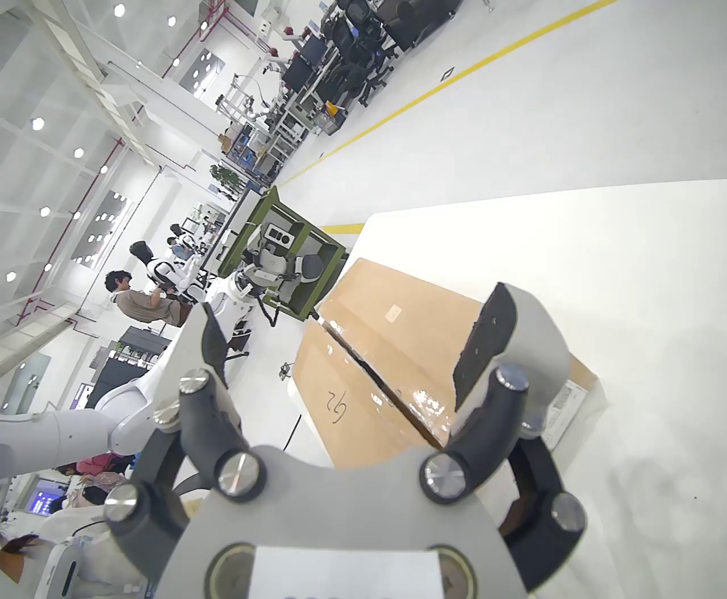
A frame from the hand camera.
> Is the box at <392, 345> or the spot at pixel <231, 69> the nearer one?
box at <392, 345>
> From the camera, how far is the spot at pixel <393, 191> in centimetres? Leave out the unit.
220.7
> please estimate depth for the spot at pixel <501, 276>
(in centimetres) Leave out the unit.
42.3
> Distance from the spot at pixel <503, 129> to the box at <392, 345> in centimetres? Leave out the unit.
180.3
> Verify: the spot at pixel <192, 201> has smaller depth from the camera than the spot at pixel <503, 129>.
No.
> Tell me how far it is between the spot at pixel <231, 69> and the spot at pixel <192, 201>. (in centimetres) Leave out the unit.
308.8
